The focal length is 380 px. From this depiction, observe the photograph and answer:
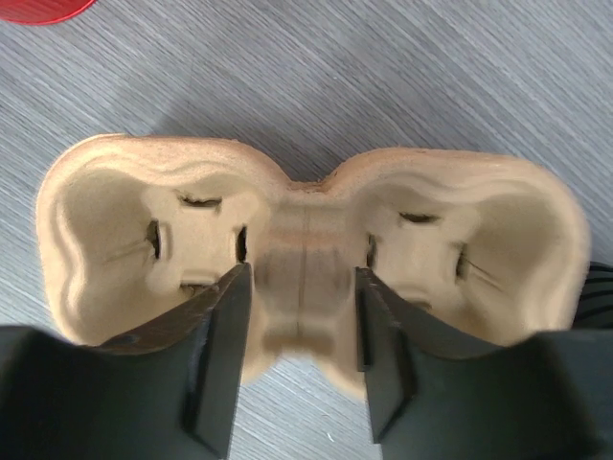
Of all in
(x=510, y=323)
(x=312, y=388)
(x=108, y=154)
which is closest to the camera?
(x=108, y=154)

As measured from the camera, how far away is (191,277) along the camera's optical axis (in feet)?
0.617

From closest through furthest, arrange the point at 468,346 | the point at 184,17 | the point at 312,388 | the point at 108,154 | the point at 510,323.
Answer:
the point at 468,346 < the point at 108,154 < the point at 510,323 < the point at 184,17 < the point at 312,388

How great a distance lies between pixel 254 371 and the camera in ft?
0.505

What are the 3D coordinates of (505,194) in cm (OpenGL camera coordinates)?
(7.7, 1.4, -14.6)

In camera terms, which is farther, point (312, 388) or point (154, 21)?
point (312, 388)

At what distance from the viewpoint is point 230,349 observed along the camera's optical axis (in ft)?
0.356

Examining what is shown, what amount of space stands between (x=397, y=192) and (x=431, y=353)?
0.316 ft

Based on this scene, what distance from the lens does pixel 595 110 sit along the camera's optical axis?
203 millimetres

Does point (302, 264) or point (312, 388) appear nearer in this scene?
point (302, 264)

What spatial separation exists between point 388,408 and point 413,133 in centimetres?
15.7

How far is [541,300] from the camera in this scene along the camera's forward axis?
0.488 feet

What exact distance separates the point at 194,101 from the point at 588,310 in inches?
8.75

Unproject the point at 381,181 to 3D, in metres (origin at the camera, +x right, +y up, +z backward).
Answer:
(0.028, 0.018, -0.143)

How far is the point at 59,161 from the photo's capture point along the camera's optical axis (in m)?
0.139

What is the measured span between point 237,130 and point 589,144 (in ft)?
0.645

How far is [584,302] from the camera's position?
7.03 inches

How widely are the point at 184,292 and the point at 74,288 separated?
5.0 cm

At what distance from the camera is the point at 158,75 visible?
0.650 ft

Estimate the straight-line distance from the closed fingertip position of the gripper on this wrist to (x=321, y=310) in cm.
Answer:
1.6

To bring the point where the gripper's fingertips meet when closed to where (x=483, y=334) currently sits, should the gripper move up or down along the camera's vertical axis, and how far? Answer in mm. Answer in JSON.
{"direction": "down", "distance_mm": 30}

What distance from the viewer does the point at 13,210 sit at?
8.57 inches

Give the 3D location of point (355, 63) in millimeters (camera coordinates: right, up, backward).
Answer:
(25, 87, -197)

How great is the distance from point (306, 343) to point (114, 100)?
0.537 feet

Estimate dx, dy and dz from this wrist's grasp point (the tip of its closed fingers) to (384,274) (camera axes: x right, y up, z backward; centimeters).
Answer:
(4.1, -0.4, -3.6)

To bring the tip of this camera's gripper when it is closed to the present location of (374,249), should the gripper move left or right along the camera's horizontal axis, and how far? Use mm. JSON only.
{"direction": "right", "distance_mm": 34}
